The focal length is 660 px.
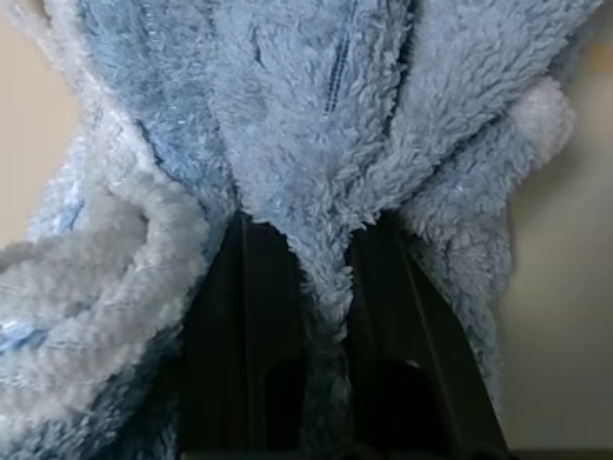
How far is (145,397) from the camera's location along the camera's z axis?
0.101m

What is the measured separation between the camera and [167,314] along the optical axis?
0.100 meters

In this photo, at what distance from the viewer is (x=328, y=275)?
10.8cm

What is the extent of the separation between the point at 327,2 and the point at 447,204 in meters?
0.041

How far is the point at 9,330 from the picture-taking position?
94 mm

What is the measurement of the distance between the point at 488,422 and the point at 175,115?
73mm

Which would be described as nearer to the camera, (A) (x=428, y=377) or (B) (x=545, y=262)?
(A) (x=428, y=377)

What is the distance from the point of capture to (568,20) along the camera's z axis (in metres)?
0.110

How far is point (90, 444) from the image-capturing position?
0.093 metres

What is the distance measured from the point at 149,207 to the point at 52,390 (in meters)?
0.035

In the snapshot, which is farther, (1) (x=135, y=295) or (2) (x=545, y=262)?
(2) (x=545, y=262)

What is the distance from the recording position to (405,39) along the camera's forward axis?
0.369 feet

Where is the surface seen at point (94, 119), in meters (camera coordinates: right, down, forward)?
(-0.039, -0.021, 0.119)

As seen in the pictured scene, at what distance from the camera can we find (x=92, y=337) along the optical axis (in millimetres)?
94

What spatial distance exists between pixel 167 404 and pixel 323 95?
56 mm

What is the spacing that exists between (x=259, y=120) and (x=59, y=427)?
58mm

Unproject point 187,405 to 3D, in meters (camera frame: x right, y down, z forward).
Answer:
(-0.015, 0.021, 0.081)

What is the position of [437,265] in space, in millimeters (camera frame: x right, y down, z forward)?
(24, 6, 121)

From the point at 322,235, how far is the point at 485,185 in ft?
0.104

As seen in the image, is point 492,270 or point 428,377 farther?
point 492,270

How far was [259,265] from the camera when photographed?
0.103 m
